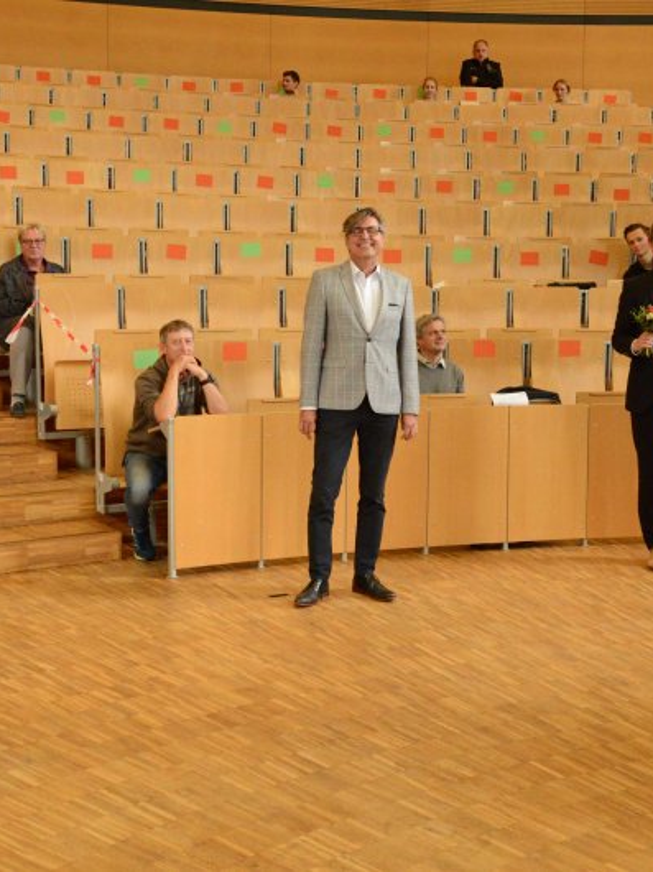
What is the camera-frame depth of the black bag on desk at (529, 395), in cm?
455.5
